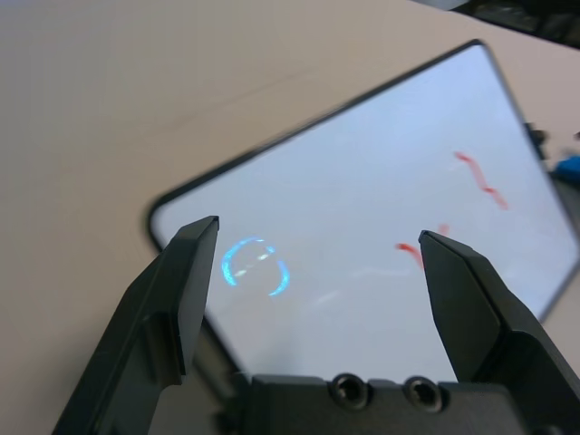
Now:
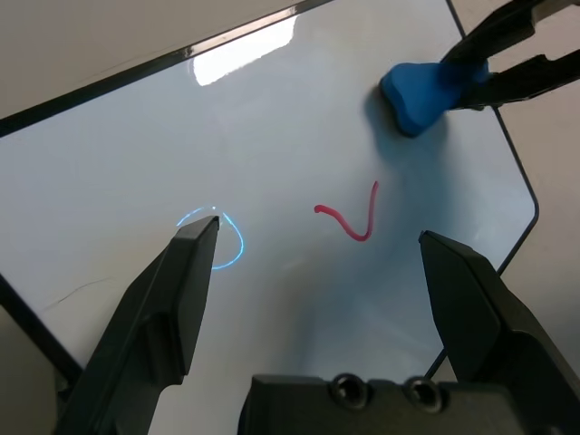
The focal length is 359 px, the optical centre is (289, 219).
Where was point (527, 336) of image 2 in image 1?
on the gripper
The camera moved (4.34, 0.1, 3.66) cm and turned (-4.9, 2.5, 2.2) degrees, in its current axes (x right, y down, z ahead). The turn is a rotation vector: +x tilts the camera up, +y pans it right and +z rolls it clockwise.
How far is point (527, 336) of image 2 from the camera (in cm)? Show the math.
In image 1: it moves with the camera, so can't triangulate
Depth ~ 7.5 cm
